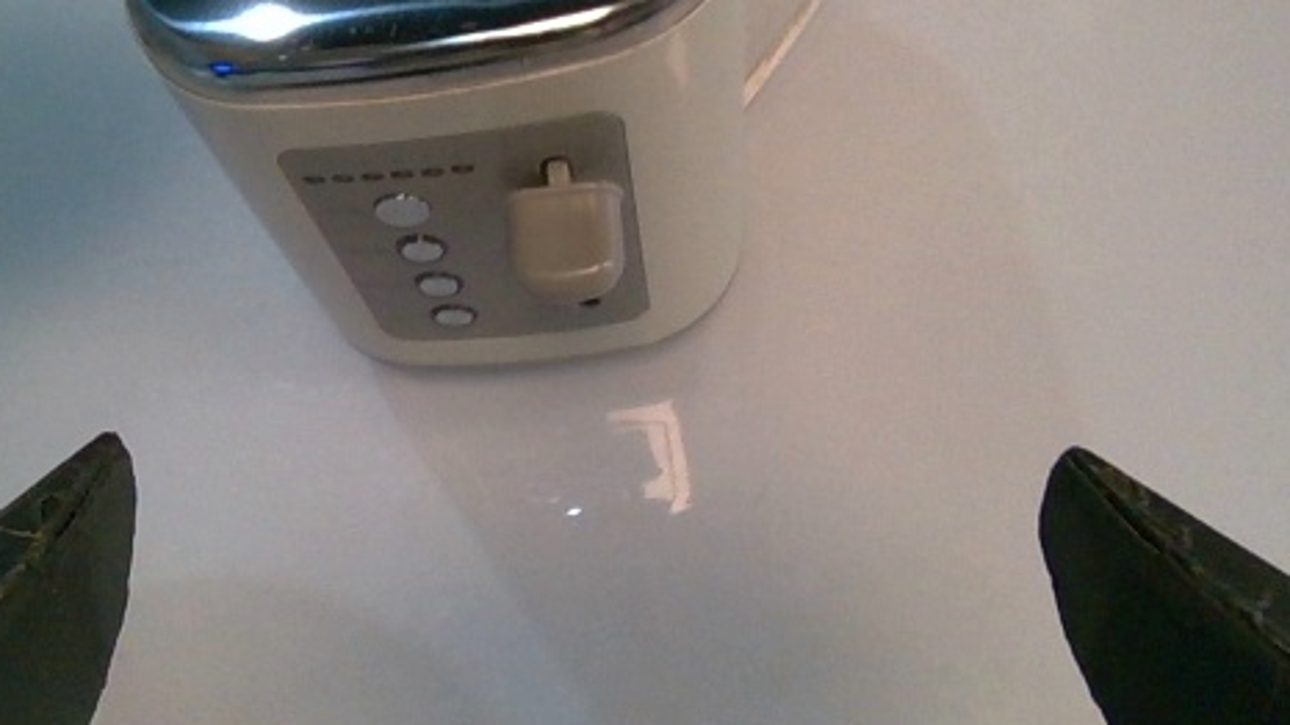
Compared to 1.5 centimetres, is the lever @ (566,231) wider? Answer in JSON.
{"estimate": true}

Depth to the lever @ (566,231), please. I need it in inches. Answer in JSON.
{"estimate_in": 10.4}

